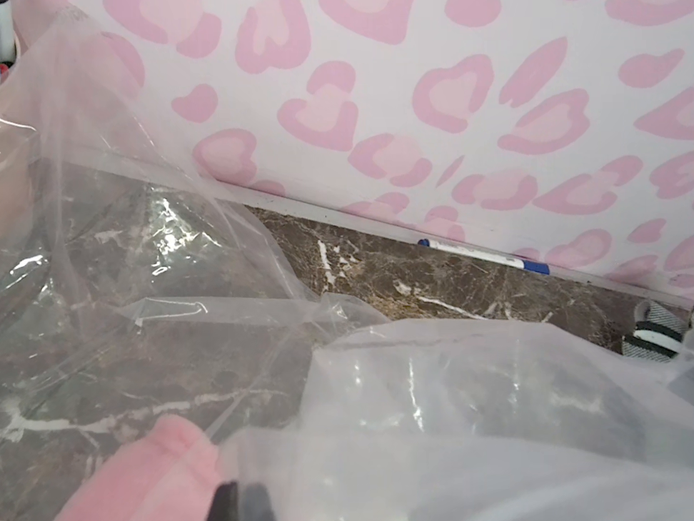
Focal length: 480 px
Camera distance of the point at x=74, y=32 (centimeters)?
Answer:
29.5 centimeters
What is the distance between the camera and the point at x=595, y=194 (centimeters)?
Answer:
49.6 centimeters
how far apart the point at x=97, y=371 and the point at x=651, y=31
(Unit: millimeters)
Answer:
425 millimeters
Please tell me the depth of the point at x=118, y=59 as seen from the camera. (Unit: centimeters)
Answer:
31.7 centimeters
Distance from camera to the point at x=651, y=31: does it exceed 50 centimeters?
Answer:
nope
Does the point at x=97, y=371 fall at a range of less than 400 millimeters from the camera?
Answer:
yep
